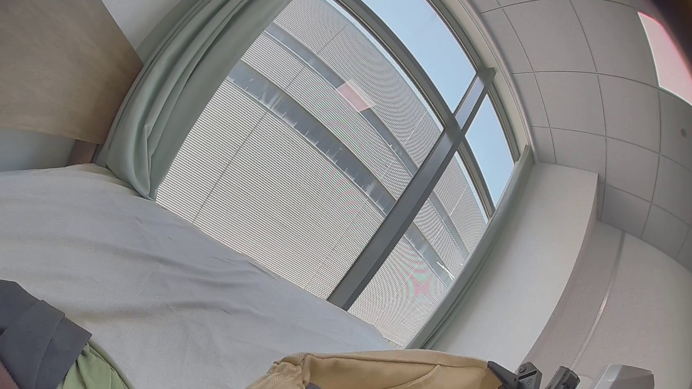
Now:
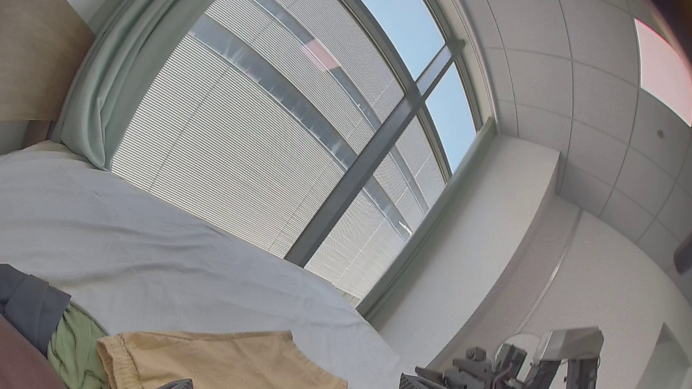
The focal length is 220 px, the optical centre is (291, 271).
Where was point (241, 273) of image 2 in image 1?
[287, 317]
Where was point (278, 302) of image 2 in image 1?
[327, 351]
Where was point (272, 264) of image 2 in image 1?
[317, 307]
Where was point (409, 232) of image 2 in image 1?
[449, 273]
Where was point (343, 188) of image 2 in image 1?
[386, 230]
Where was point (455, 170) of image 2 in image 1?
[497, 205]
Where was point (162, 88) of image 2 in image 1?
[207, 126]
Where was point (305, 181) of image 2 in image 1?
[348, 222]
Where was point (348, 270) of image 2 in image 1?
[389, 316]
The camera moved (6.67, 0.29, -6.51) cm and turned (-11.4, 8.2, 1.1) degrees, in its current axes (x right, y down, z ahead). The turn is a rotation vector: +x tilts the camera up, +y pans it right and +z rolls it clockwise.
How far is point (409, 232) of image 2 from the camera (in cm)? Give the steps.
Match in image 1: (449, 273)
Lens distortion: too large to triangulate
Estimated depth: about 200.2 cm
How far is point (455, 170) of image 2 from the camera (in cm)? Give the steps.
Match in image 1: (497, 205)
Lens distortion: too large to triangulate
Estimated depth: about 181.0 cm
